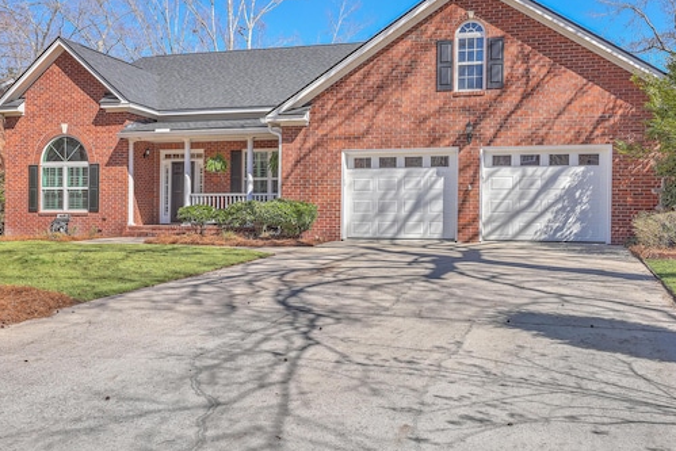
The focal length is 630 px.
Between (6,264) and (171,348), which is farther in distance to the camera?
(6,264)

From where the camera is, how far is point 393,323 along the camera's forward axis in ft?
21.8

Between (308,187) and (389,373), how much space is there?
43.1 ft

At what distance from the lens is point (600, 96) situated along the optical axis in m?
15.9

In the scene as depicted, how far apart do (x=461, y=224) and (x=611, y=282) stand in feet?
24.5

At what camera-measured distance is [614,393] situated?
14.4 feet

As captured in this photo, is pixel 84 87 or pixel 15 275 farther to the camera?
pixel 84 87

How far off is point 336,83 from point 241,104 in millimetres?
4310

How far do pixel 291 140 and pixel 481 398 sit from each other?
46.6 feet

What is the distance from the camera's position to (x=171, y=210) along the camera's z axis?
21.3m

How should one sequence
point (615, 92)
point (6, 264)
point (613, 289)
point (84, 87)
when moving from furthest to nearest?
point (84, 87) → point (615, 92) → point (6, 264) → point (613, 289)

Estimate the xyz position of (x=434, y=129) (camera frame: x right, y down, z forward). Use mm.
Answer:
(2544, -2547, 16806)

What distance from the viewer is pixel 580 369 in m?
4.98

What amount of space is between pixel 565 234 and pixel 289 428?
14.1 metres

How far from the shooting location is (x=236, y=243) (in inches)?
620

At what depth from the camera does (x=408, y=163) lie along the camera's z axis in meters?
17.4

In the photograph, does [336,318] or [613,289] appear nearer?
[336,318]

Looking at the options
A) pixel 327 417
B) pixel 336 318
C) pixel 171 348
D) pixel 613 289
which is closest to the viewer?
pixel 327 417

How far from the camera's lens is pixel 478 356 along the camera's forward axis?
5.31 metres

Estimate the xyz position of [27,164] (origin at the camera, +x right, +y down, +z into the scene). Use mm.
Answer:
(-10389, -2042, 20851)

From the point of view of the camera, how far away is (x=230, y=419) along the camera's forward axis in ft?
12.6

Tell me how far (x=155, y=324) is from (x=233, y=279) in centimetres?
314

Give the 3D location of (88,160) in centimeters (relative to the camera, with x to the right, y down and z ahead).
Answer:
(-816, -213, 2043)
